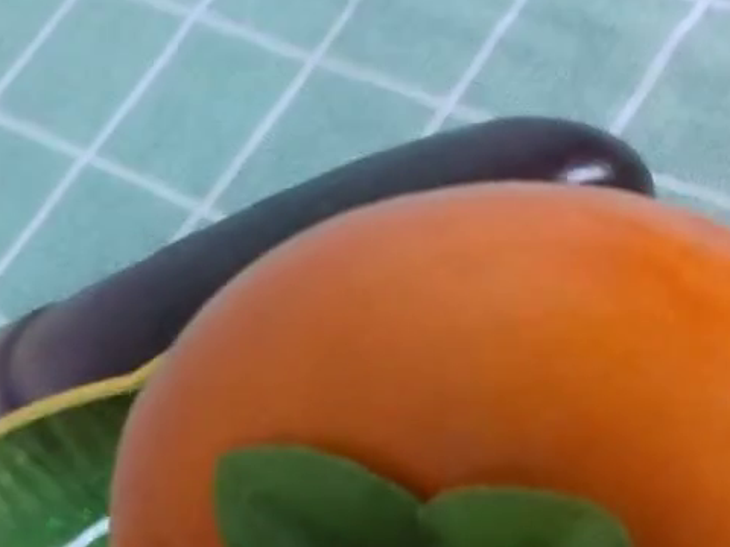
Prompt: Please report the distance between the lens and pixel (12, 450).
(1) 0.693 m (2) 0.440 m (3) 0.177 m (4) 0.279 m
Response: (4) 0.279 m

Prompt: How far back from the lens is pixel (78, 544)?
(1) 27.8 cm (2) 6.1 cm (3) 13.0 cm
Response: (1) 27.8 cm

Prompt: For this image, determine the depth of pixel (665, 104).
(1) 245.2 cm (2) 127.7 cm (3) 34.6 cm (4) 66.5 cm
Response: (3) 34.6 cm

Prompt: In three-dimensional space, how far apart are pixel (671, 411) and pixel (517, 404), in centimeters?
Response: 1.1 cm

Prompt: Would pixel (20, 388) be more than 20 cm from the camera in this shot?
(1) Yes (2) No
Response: (1) Yes

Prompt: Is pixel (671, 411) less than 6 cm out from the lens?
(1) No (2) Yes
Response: (1) No

